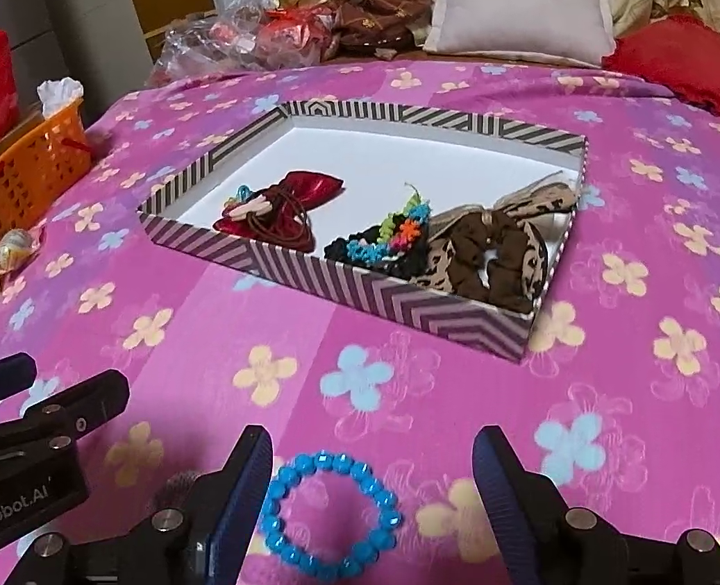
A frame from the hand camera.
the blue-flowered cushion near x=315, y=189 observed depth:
not in view
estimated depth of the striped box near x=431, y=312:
8.7 in
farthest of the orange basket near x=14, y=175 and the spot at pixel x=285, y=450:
the orange basket near x=14, y=175
